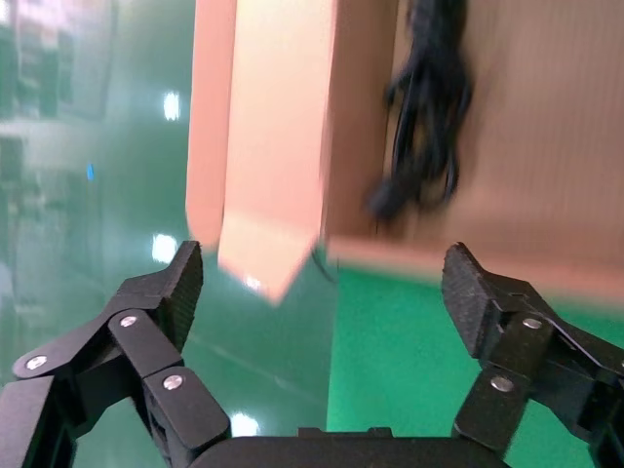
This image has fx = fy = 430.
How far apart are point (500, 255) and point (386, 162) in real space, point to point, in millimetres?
100 mm
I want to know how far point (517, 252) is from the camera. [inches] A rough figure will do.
10 in
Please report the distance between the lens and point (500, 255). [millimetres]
252 mm
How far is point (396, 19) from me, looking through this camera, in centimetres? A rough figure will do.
29 cm
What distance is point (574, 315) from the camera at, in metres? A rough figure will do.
0.22 m
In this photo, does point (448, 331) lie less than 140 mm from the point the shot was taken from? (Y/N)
N
